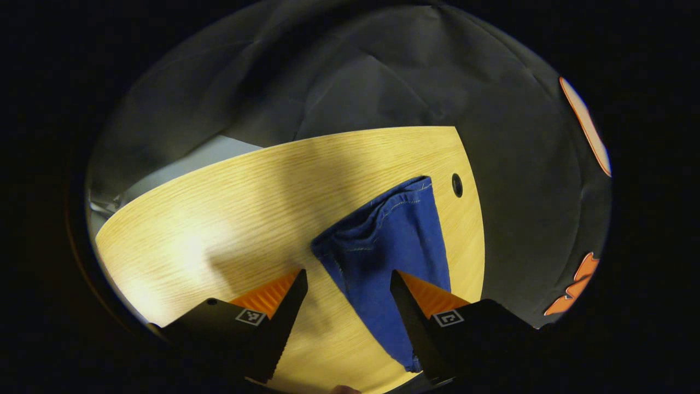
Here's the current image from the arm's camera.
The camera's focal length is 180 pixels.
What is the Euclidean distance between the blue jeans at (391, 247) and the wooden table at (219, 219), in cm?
Best guess: 18.4 cm.
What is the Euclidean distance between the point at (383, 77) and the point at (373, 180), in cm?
Best guess: 39.9 cm.
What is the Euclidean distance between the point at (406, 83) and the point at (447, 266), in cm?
Best guess: 50.5 cm.
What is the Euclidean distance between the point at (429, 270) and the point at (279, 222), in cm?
Best guess: 22.9 cm.
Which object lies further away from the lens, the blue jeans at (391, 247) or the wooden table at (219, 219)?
The blue jeans is further.
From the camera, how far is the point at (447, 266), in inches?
10.6 in or so.
